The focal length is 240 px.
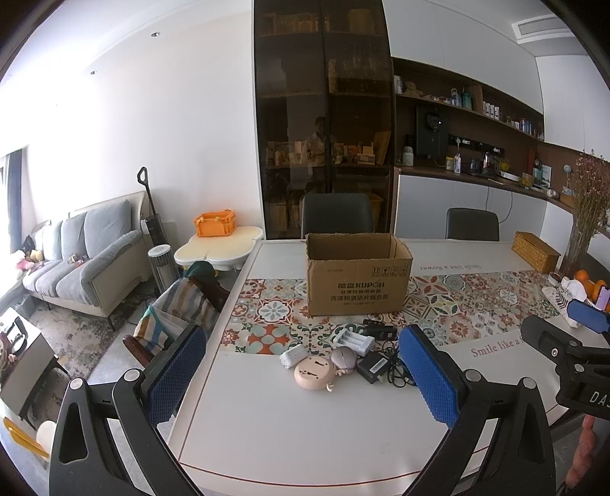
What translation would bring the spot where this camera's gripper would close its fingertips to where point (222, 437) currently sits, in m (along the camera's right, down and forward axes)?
(-0.129, 0.252, 0.150)

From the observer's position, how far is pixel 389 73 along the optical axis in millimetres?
1036

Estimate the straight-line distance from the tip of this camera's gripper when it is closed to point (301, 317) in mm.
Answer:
430

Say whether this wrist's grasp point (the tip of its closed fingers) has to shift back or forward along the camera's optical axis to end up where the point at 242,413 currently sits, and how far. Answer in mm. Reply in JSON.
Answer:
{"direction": "forward", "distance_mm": 195}

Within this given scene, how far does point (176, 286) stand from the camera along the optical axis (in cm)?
54.9

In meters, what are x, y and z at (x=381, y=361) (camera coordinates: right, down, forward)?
(0.143, 0.185, 0.382)

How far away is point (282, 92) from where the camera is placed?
114.1cm

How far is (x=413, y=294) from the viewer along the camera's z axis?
0.599m

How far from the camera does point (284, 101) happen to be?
117.5cm

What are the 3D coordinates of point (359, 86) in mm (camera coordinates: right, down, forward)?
(351, -1071, 1128)

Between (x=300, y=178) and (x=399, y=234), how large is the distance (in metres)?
0.726

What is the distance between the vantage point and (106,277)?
1299mm

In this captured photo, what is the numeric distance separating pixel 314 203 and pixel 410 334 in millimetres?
1155

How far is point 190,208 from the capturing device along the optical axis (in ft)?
6.054

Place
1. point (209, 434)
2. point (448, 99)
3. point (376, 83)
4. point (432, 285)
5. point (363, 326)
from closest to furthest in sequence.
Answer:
point (209, 434) → point (363, 326) → point (432, 285) → point (376, 83) → point (448, 99)

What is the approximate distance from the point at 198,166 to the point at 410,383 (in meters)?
1.969

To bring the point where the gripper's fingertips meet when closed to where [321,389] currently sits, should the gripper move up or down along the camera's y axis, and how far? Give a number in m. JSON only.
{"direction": "down", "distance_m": 0.196}

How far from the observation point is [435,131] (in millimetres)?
1353

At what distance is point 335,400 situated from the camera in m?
0.349

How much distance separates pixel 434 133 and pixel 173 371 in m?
1.920

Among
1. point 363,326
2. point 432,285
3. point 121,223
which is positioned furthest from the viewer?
point 121,223

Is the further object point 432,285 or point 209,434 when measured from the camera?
point 432,285

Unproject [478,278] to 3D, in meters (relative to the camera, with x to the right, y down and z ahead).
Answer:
(0.599, 0.066, 0.634)

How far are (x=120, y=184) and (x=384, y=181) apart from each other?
2.420 meters

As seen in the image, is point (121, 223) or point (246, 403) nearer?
point (246, 403)

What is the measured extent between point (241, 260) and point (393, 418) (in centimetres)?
125.1
